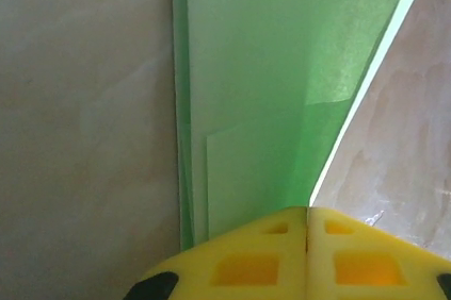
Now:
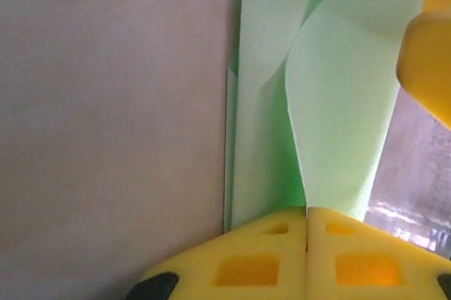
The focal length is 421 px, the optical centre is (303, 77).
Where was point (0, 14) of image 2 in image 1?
out of view
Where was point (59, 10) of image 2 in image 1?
out of view
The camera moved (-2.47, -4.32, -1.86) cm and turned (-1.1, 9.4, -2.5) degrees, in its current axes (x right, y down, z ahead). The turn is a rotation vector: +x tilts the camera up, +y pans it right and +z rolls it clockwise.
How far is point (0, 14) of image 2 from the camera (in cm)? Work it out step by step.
Match in image 1: out of view, so can't triangulate
Depth ~ 4.4 cm
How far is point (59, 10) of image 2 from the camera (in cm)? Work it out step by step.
Match in image 1: out of view, so can't triangulate
Depth ~ 5.0 cm
